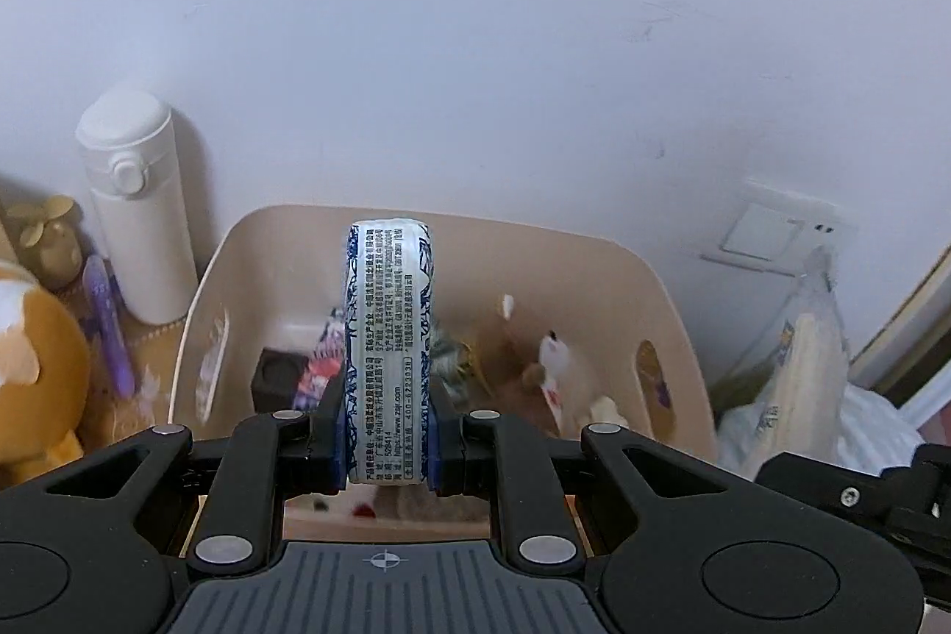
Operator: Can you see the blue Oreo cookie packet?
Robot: no
